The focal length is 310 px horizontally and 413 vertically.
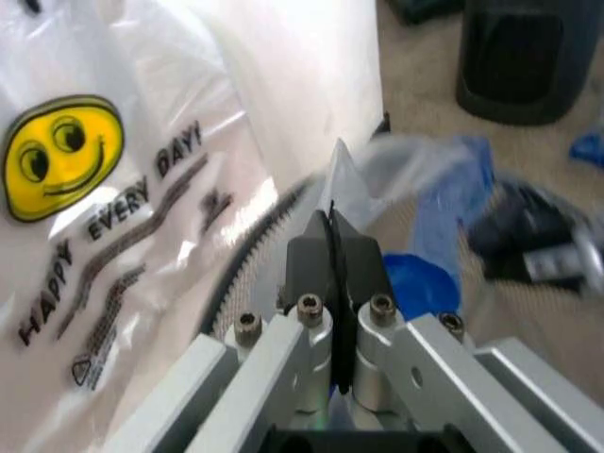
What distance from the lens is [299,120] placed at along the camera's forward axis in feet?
1.561

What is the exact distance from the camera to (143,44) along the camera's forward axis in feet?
0.861

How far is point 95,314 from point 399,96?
75.0 centimetres

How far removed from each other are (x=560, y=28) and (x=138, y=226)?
682 mm

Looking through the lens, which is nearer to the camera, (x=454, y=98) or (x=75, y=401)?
(x=75, y=401)

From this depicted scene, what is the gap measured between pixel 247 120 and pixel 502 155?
1.696ft

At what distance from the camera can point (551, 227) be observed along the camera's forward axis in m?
0.181

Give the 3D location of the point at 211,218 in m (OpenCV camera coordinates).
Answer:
(-0.104, -0.009, 0.361)

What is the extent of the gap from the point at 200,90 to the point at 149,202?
3.89 inches

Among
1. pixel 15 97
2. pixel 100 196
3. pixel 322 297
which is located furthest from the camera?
pixel 100 196

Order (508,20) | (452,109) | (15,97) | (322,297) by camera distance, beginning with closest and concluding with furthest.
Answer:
(322,297) → (15,97) → (508,20) → (452,109)

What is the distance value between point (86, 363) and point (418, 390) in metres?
0.330

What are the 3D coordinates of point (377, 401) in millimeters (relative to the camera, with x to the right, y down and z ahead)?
(23, 39, 92)

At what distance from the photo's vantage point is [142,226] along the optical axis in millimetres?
312

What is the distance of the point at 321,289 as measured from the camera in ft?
0.327

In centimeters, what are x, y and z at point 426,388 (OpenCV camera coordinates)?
(3.0, 2.8, 7.2)

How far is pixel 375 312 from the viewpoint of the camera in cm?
8.8

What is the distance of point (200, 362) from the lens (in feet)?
0.240

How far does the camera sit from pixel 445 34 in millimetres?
891

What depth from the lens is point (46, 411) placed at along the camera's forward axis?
26.2 cm

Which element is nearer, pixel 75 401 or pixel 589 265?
pixel 589 265

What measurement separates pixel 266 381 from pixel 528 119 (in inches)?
28.66

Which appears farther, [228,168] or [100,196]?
[228,168]
